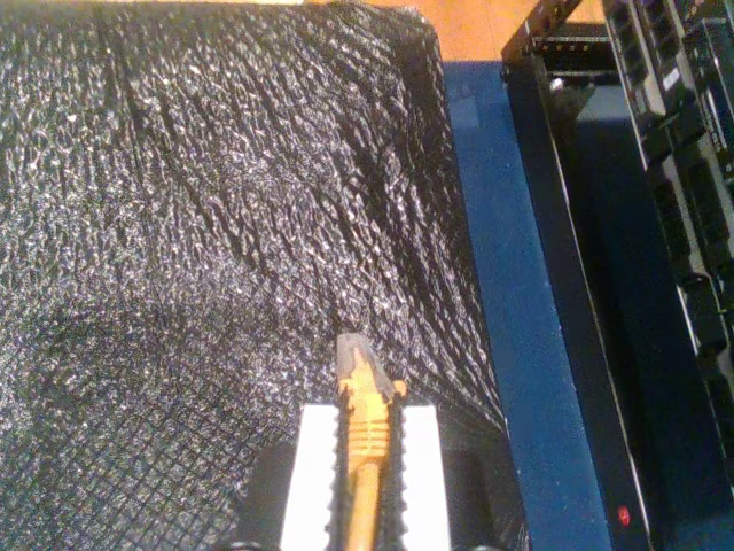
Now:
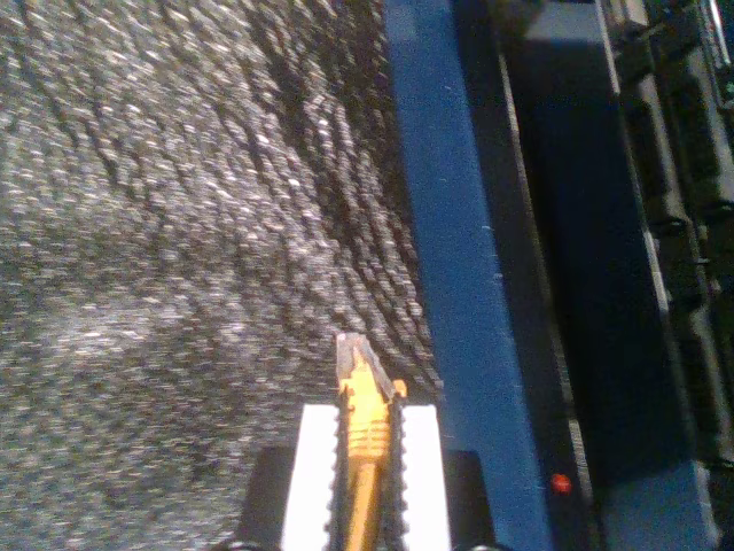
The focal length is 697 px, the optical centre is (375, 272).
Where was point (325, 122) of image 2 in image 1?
[400, 199]
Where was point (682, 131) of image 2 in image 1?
[699, 201]
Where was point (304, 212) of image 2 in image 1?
[384, 274]
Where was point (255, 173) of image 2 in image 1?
[344, 243]
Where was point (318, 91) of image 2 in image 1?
[395, 174]
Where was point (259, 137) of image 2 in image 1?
[348, 213]
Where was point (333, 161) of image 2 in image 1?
[407, 231]
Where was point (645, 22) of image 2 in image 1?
[663, 112]
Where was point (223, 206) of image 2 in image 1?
[319, 269]
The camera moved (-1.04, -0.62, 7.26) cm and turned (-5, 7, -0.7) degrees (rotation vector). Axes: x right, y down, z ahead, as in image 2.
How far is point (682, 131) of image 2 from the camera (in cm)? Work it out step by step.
In image 1: (699, 201)
Lens distortion: small
Corrected for the turn = (699, 201) rotated by (5, -7, 0.7) degrees = (605, 147)
Shift in x = 605 − 682 = -77 px
Pixels from centre = 605 − 375 = 230 px
Depth = (focal length × move right − pixels from centre × move ahead) ÷ shift = (697 × (-1.04) − 230 × 7.26) ÷ (-77) = (-724.88 − 1669.8) ÷ (-77) = -2394.68 ÷ (-77) = 31.1 cm
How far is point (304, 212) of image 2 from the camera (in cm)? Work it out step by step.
In image 1: (384, 274)
Lens distortion: small
Corrected for the turn = (384, 274) rotated by (5, -7, 0.7) degrees = (299, 212)
Shift in x = 299 − 304 = -5 px, too small to triangulate
Depth ≈ 36.3 cm
